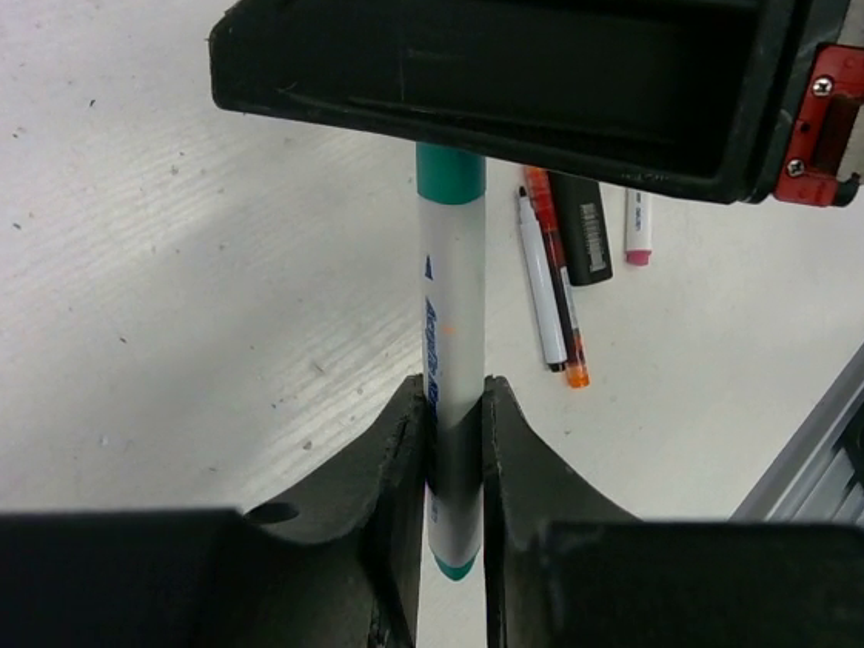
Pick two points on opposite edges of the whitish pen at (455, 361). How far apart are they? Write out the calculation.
Real size ~ 1.2 cm
Opposite edges: (424, 361), (484, 361)
Size in the image = 484 - 424 = 60 px
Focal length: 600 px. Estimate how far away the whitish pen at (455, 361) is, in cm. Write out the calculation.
Distance from the camera = focal length * real size / size in the image = 600 * 1.2 / 60 = 12.0 cm
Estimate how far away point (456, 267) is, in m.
0.111
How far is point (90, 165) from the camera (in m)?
0.198
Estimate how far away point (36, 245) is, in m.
0.190
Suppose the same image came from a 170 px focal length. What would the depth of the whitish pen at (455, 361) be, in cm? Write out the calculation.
Distance from the camera = focal length * real size / size in the image = 170 * 1.2 / 60 = 3.4 cm
